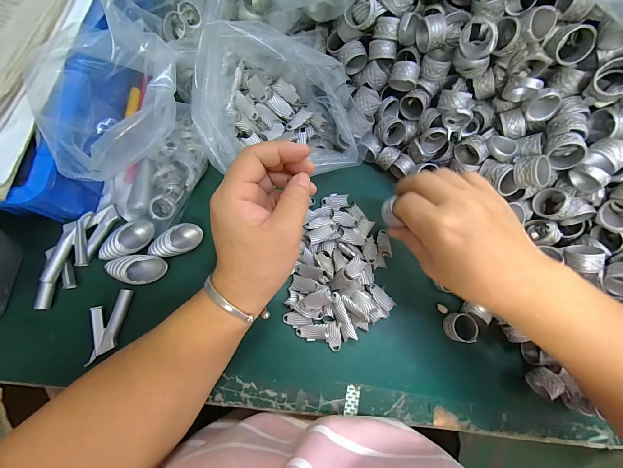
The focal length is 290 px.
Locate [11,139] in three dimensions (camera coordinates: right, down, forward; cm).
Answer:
(-19.4, -6.1, 18.5)

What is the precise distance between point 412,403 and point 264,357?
0.485 ft

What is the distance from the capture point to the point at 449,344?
0.294m

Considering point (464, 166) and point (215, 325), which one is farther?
point (464, 166)

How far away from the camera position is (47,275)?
236 millimetres

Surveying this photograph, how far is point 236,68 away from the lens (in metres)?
0.265

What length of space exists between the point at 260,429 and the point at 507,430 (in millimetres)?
237

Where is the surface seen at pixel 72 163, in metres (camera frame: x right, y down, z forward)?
(-0.165, -0.048, 0.198)

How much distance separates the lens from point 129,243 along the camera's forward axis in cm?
26.8

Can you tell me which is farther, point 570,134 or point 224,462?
point 570,134

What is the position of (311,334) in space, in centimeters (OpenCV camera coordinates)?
(0.0, 9.5, 27.2)

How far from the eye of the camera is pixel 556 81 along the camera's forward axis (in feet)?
0.837

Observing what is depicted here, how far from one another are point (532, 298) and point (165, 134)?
0.284 metres

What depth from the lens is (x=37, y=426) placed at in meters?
0.185

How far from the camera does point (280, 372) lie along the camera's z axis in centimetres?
26.4

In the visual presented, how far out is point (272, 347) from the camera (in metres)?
0.268

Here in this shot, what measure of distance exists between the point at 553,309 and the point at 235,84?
308 millimetres

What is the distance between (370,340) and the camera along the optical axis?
28.3 centimetres

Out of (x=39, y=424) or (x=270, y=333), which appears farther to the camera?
(x=270, y=333)

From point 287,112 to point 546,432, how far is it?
40.7 cm

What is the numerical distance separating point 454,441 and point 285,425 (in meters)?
0.253
